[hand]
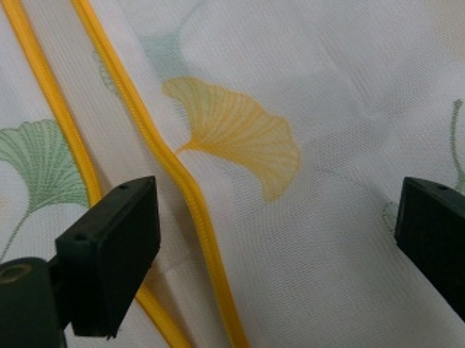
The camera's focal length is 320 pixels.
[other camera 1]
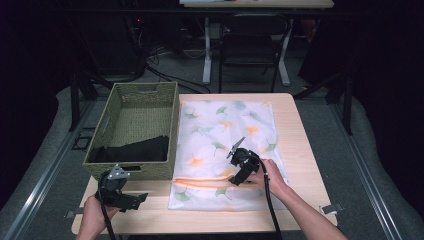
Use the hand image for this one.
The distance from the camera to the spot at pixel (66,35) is 5 inches.
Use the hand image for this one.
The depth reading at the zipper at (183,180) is 4 inches.
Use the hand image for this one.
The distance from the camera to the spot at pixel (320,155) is 4 inches.
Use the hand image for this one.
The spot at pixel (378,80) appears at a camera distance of 4 inches.
